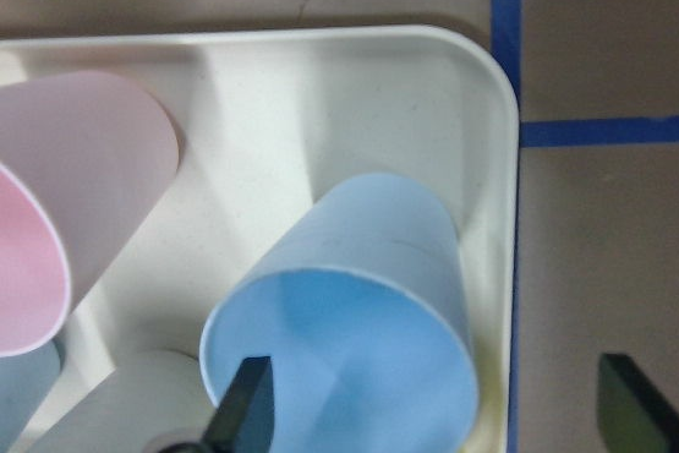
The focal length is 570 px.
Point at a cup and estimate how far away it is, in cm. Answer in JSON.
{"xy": [360, 349], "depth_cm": 19.7}
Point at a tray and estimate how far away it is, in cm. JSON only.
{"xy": [281, 113], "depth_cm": 21.3}
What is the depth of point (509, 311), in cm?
22.9
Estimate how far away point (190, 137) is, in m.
0.222
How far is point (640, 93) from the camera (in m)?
0.195
